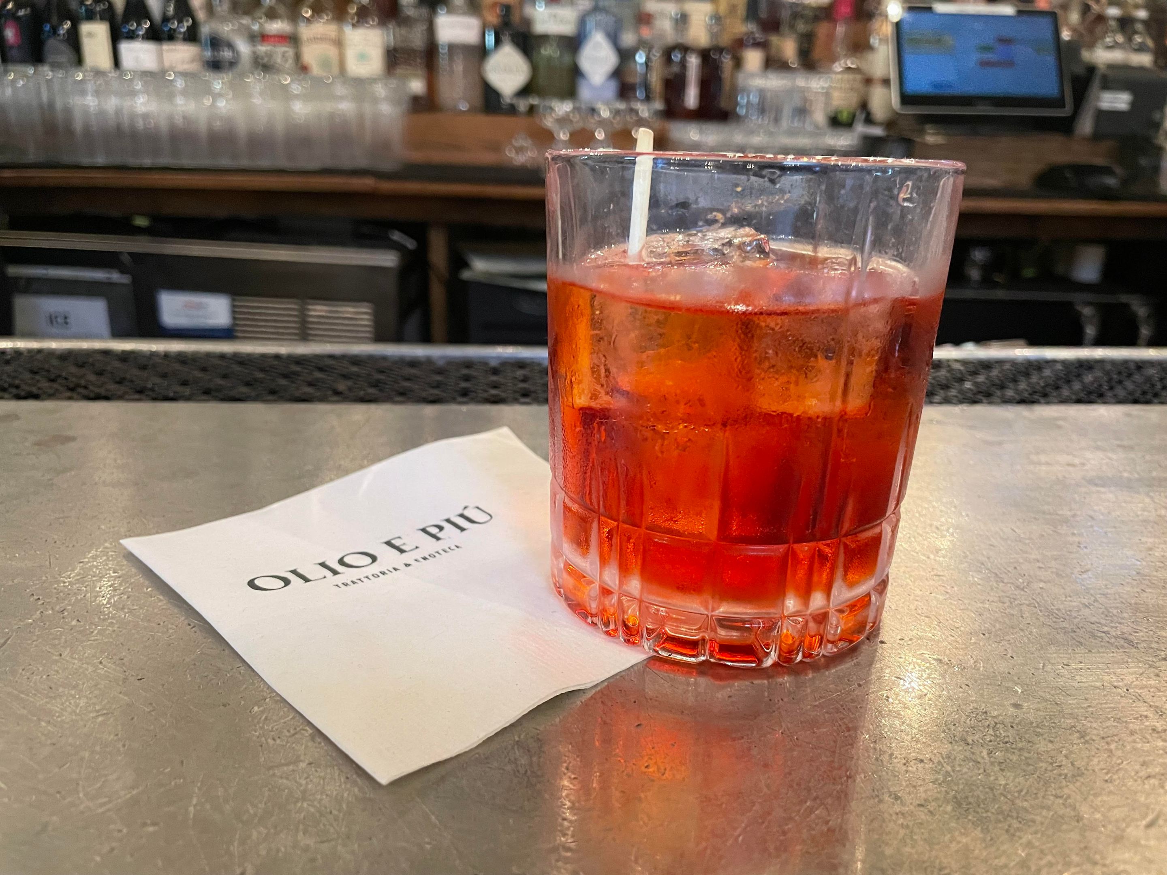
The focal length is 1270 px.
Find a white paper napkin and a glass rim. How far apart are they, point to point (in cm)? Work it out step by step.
White paper napkin: pixel (398, 600), depth ~ 28.8 cm
Glass rim: pixel (763, 160), depth ~ 25.4 cm
Gap in the image plane ~ 12.1 cm
Depth gap = 28.8 - 25.4 = 3.4 cm
Distance = sqrt(gap in the image plane**2 + depth gap**2) = sqrt(12.1**2 + 3.4**2) = 12.6 cm
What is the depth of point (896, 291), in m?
0.262
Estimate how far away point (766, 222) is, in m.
0.269
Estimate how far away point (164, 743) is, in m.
0.242
